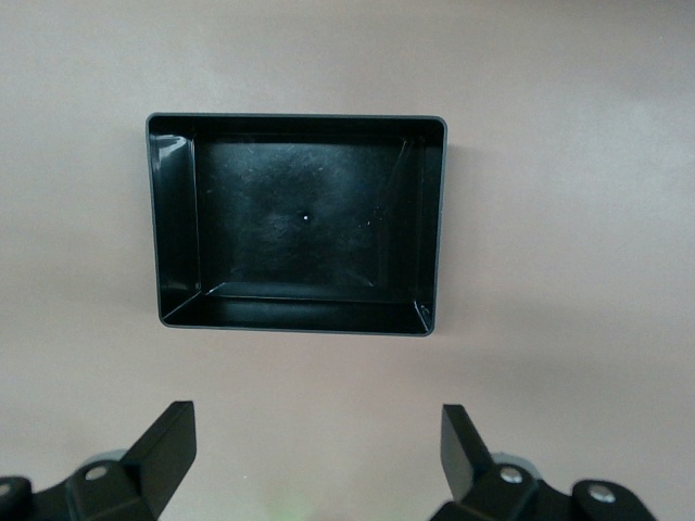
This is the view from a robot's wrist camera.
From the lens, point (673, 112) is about 50.9 cm away.
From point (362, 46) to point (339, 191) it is 17.9 cm.
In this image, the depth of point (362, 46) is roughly 51.3 cm.
